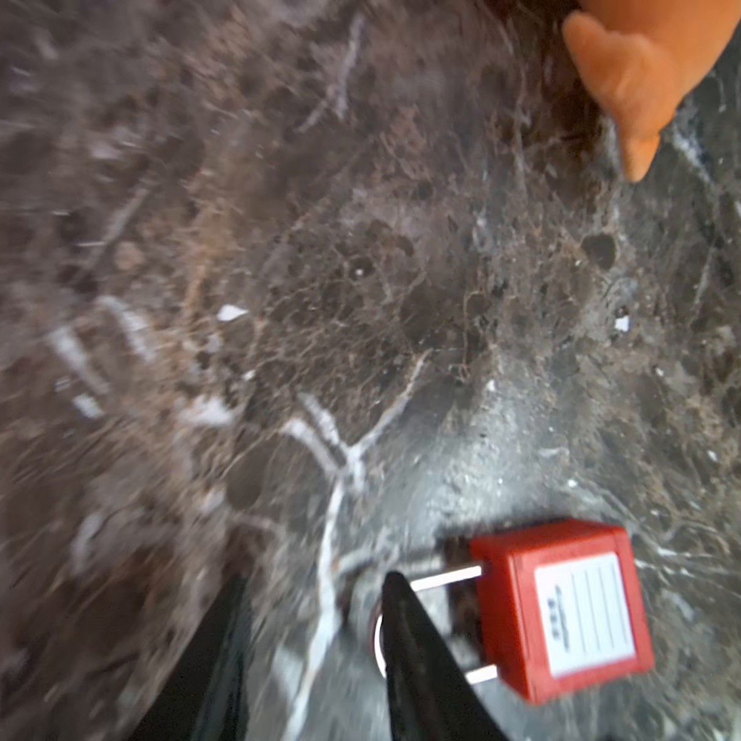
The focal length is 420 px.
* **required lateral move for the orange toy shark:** right
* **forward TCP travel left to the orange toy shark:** 121 millimetres
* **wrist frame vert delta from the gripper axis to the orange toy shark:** up 115 millimetres
